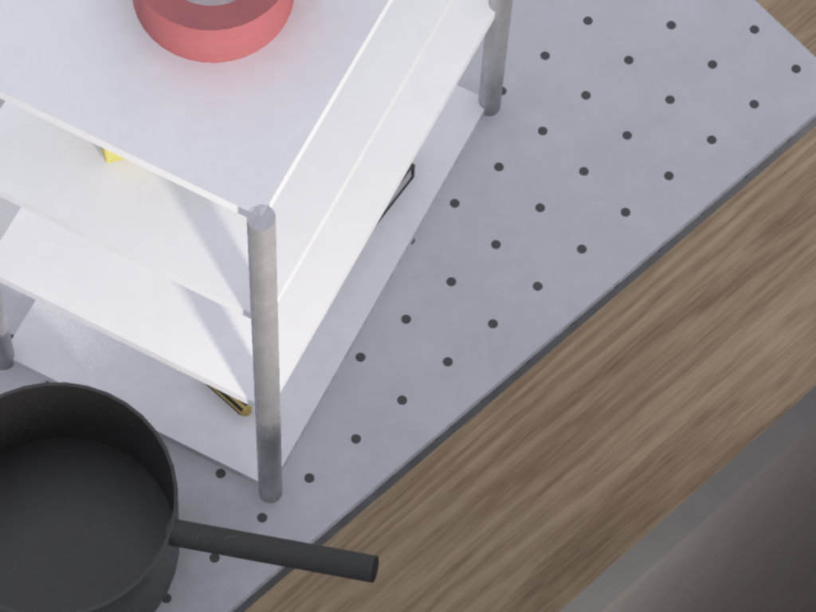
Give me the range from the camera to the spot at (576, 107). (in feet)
Approx. 9.5 feet
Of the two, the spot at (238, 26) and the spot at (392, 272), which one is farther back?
The spot at (392, 272)
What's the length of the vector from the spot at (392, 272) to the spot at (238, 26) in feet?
Approx. 2.0 feet
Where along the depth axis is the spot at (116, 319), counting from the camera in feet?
Approx. 8.5 feet
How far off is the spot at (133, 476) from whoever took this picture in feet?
Approx. 9.0 feet
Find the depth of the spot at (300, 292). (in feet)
Approx. 8.6 feet
